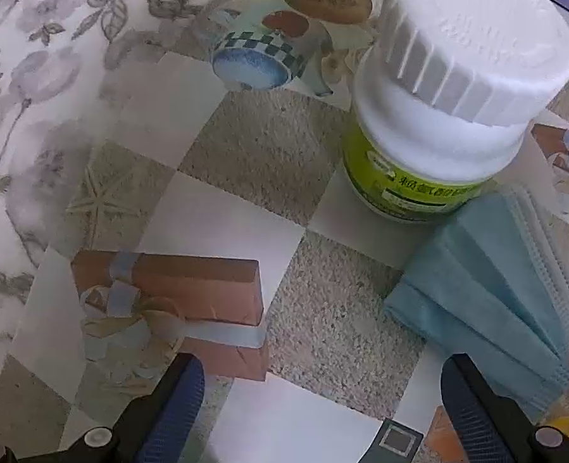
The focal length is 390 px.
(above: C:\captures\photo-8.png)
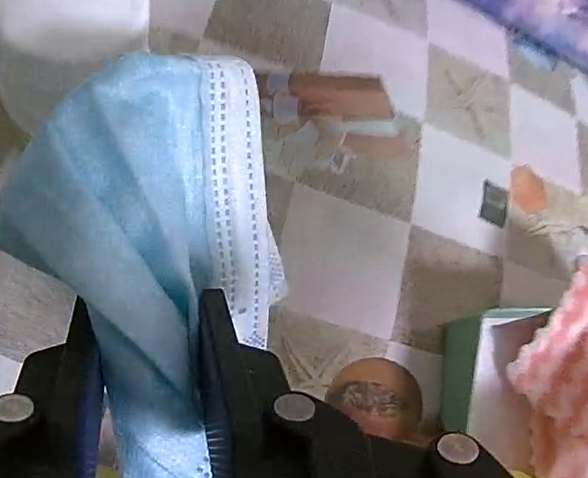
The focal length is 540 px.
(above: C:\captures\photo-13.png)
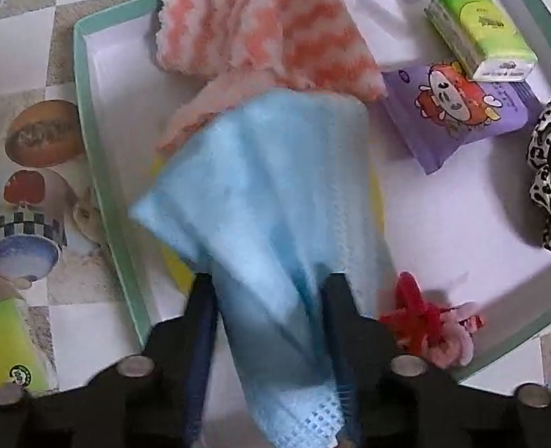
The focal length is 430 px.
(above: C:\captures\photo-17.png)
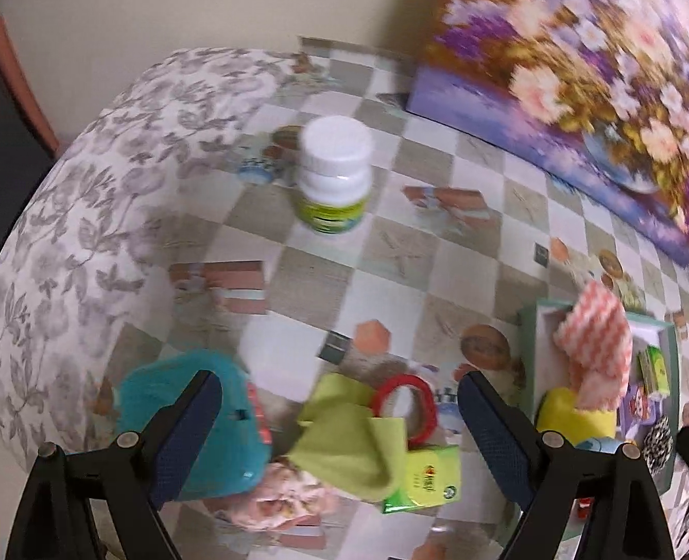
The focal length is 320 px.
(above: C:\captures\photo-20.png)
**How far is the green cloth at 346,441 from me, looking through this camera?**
around 19.3cm

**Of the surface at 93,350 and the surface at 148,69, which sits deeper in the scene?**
the surface at 148,69

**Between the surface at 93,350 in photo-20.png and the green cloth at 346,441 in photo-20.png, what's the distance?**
around 24.8cm

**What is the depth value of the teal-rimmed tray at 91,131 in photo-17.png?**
around 18.4cm

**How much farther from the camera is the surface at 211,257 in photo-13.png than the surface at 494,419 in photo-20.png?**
3.8cm

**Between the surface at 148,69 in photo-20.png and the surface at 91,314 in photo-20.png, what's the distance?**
around 47.7cm

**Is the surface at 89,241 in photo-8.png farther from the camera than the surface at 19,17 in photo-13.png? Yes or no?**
yes

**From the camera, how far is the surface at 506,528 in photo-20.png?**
around 18.4cm

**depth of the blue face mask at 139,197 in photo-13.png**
around 9.9cm

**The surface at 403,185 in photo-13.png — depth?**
around 28.8cm

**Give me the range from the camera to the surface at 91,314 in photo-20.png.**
around 24.0cm

